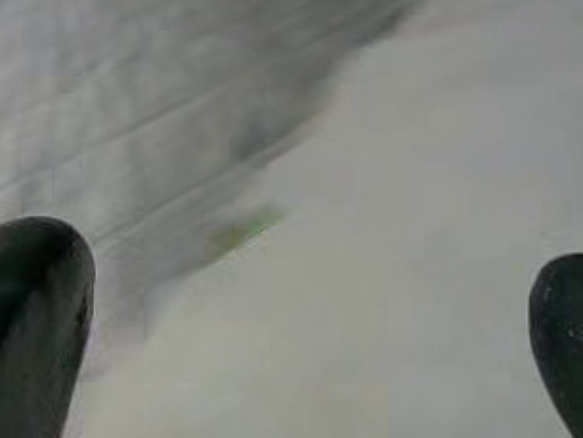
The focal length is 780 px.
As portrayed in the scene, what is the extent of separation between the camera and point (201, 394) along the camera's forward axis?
0.694ft

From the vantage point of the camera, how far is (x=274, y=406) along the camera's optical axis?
0.655 ft

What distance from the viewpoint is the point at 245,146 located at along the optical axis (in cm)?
57.7

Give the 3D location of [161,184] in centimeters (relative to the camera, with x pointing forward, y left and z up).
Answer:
(52.6, 8.9, 2.3)

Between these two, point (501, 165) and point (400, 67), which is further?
point (400, 67)

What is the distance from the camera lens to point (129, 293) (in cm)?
42.9

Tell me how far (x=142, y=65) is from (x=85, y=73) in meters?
0.051

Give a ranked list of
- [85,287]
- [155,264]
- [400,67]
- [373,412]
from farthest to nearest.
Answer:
[155,264]
[400,67]
[373,412]
[85,287]

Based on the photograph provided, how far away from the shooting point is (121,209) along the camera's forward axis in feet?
1.636

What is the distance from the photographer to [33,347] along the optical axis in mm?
78

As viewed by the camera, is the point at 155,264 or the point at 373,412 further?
the point at 155,264

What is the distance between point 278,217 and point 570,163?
9.5cm

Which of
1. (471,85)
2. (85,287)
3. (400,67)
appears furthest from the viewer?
(400,67)

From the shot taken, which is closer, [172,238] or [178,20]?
[172,238]

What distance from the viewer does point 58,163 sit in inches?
21.30

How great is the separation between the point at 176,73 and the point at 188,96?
1.91 inches

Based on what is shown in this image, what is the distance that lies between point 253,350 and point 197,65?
51.9cm

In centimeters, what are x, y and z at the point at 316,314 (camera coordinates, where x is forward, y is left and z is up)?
(21.7, -0.7, -2.7)

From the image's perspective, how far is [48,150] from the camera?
55.6cm

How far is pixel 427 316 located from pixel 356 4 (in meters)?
0.702

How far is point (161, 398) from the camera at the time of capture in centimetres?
21.7

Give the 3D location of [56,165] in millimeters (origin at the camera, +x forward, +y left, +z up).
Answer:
(538, 165, 37)

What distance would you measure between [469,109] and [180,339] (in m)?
0.133
